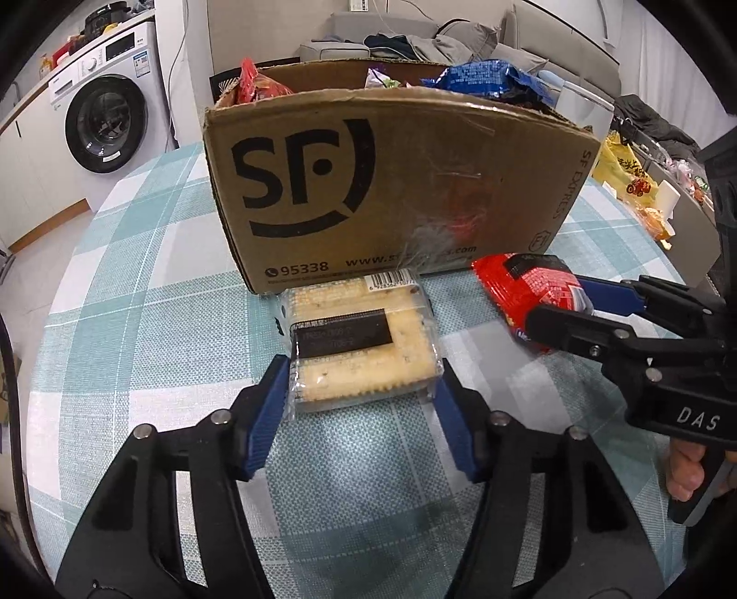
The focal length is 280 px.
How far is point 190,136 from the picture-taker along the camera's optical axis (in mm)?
1093

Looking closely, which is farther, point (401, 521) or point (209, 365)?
point (209, 365)

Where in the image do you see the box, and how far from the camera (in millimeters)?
[391, 193], 125 millimeters

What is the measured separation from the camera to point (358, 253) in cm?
15.2

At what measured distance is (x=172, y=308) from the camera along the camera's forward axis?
0.163m

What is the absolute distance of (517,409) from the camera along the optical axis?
4.86 inches

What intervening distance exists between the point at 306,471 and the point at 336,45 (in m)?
1.323

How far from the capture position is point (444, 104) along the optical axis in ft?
0.311

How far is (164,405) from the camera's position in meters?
0.122

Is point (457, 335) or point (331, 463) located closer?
point (331, 463)

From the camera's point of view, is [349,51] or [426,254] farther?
[349,51]

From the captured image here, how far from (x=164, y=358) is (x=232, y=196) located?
0.361 feet

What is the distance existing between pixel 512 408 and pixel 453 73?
0.227 meters

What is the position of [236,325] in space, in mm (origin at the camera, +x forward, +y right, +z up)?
(158, -74, -22)

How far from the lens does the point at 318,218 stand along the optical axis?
5.04 inches

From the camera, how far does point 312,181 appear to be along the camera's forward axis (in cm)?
11.1

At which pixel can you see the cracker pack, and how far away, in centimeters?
(362, 343), 13.1 centimeters

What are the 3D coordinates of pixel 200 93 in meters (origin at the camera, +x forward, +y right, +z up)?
(1.033, -0.834, 1.014)

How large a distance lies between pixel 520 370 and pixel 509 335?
0.075 feet
